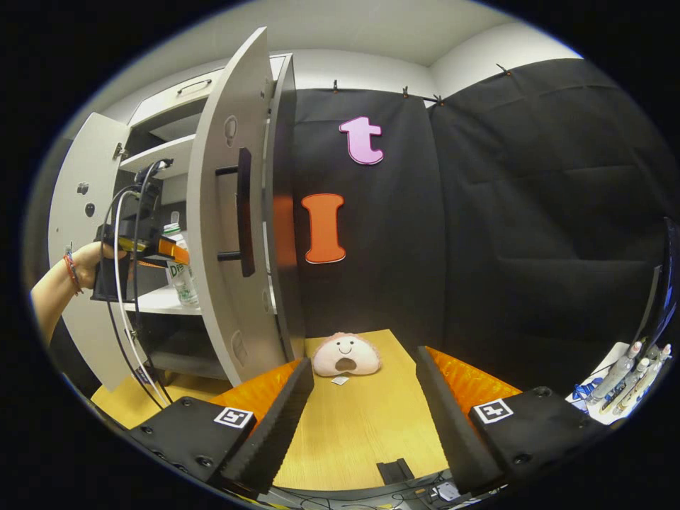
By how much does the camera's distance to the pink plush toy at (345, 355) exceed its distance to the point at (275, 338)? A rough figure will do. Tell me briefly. Around 20 cm deeper.
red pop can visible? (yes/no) no
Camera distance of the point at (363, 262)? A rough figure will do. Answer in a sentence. It's 89 cm away.
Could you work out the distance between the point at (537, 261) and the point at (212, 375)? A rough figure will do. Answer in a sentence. It comes to 108 cm.
